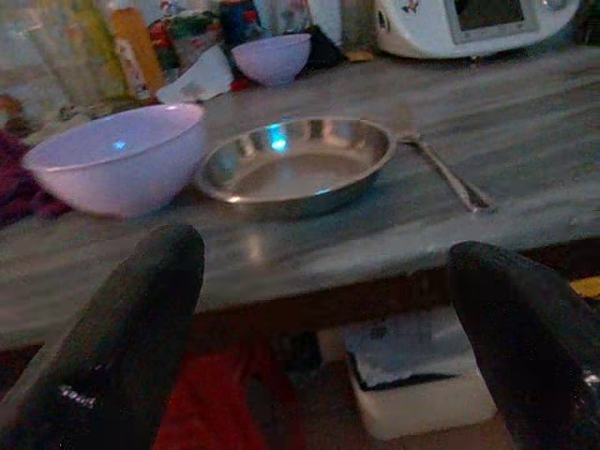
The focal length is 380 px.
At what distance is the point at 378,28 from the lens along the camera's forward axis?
0.611 m

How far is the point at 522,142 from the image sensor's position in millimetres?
301

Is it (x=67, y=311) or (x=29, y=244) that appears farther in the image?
(x=29, y=244)

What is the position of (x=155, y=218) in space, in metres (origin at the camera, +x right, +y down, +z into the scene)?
(-0.113, -0.004, 0.294)

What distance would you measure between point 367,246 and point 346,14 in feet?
2.097

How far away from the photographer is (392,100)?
1.494ft

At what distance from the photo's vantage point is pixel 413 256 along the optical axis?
21.9 centimetres

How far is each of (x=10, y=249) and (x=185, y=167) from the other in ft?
0.501

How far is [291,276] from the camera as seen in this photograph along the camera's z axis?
221 millimetres

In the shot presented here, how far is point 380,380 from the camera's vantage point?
2.183ft

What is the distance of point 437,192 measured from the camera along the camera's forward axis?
0.849 feet

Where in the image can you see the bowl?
(117, 155)

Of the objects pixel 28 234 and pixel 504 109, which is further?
pixel 504 109

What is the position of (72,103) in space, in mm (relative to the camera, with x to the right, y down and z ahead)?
(-393, -207, 648)

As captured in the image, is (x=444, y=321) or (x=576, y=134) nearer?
(x=576, y=134)

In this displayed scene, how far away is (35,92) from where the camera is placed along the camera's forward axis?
675 millimetres

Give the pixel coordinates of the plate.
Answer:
(295,169)

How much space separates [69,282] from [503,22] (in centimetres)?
60.7

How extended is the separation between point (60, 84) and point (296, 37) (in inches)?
16.14
